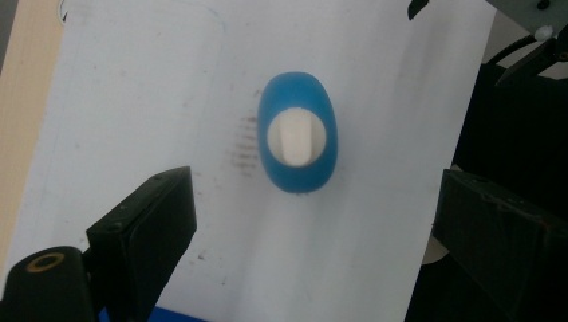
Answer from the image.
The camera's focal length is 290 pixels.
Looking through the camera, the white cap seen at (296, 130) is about 6.1 inches away.
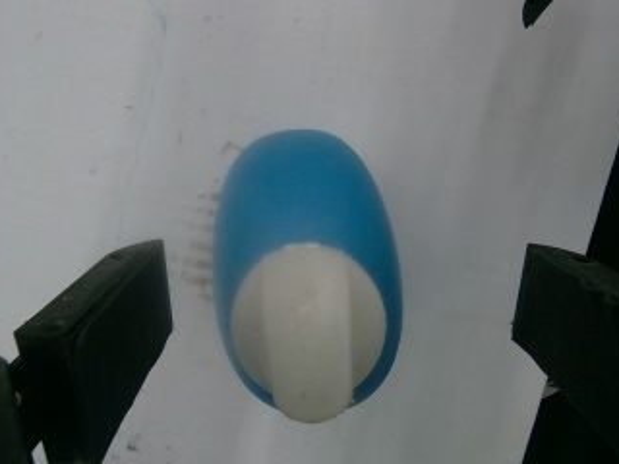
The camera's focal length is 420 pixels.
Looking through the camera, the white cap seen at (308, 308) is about 3.2 inches away.
